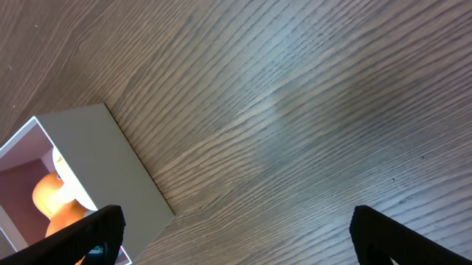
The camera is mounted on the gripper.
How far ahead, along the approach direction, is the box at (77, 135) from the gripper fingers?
174 mm more.
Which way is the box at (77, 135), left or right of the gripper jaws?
The answer is left.
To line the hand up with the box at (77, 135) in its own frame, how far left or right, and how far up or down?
Move 181 mm left and 46 mm down.
